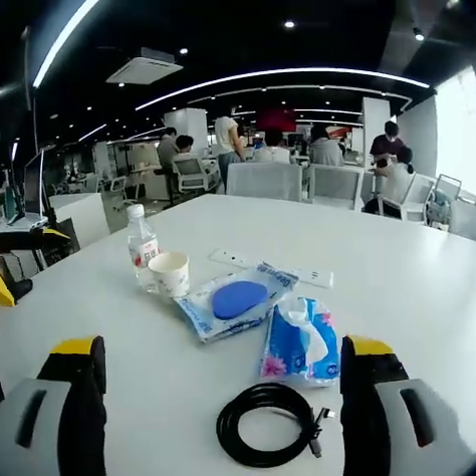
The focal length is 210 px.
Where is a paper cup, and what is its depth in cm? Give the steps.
Pixel: (170, 272)
Opposite edges: (152, 276), (188, 274)
Size in the image = sqrt((188 - 152)^2 + (276 - 274)^2) = 36 px
Physical size ≈ 6.4 cm
Depth = focal length * physical size / size in the image = 210 * 6.4 / 36 = 37.3 cm
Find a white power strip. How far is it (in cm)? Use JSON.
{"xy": [312, 277], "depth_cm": 42.6}
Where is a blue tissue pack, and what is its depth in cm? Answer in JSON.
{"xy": [303, 341], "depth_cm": 23.3}
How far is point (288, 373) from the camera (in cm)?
21.7
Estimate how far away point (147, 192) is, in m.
4.742
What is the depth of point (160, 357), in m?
0.284
